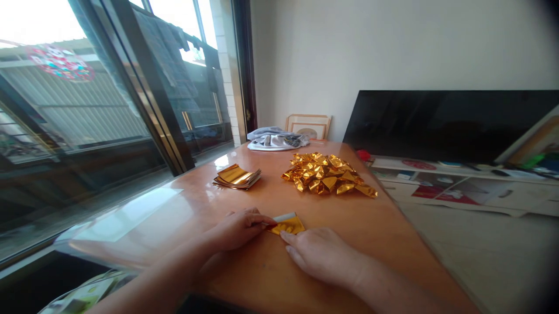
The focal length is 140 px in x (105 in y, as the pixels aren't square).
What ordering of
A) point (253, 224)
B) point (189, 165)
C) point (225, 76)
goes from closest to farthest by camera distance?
point (253, 224) < point (189, 165) < point (225, 76)

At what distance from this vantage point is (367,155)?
1362mm

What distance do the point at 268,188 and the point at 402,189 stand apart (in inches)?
61.90

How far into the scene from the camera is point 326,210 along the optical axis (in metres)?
0.408

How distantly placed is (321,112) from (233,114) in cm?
105.2

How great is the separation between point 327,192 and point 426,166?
1.521 metres

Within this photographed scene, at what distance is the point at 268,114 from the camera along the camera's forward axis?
5.107 ft

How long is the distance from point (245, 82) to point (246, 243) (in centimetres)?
148.5

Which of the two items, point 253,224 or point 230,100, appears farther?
point 230,100

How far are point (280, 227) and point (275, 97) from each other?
5.317 ft

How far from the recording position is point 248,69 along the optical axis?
119.8 cm

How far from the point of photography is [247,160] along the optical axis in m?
1.684

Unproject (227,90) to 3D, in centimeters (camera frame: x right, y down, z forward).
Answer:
(-50.4, -89.3, 133.0)

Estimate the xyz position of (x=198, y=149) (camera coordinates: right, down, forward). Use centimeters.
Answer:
(-164.2, -30.8, 279.0)

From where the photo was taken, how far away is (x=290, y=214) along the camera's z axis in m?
0.370

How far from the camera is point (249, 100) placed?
1.317 m

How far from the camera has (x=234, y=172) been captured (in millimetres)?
566

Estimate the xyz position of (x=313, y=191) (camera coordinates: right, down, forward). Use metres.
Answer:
(0.114, 0.141, 0.481)

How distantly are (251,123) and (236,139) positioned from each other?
312 millimetres

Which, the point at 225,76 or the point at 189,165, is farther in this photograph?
the point at 225,76

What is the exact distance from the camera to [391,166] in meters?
1.249

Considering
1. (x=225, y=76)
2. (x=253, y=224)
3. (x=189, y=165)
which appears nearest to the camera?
(x=253, y=224)
